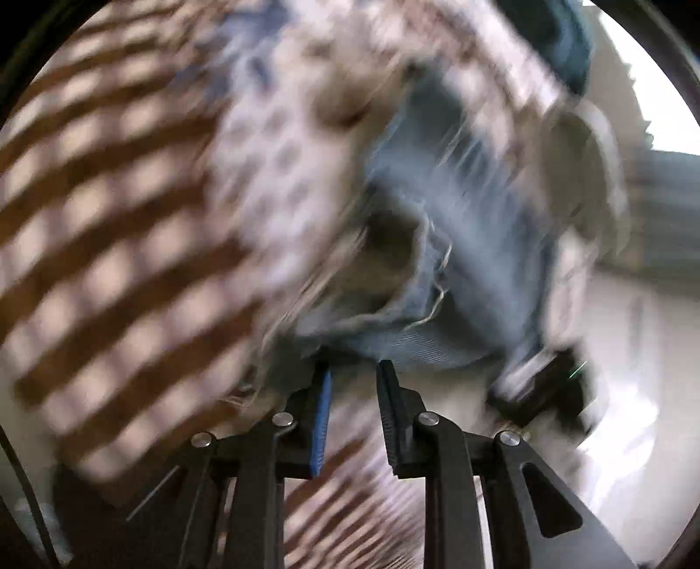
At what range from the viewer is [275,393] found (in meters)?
0.13

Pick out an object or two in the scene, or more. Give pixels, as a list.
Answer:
- brown-and-white checked cloth [110, 228]

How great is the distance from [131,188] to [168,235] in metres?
0.03

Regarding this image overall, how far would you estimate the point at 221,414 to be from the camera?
113mm

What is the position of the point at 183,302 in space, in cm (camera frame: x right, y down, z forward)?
(-7.0, 0.2, 9.8)

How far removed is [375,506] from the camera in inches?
8.52

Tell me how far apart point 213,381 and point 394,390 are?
0.08m

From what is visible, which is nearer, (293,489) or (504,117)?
(293,489)

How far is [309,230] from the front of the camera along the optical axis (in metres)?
0.14

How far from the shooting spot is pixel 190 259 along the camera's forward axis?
9.7cm

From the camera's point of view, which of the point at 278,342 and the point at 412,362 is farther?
the point at 412,362

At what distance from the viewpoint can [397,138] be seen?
0.16 m

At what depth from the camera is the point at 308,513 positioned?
159 mm

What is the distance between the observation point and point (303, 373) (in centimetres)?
14.1

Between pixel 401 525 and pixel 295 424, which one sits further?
pixel 401 525

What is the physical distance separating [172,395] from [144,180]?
9.3 centimetres

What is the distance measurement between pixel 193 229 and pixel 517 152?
1.311 feet

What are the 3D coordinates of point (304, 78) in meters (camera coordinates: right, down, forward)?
(-0.027, -0.126, 0.115)
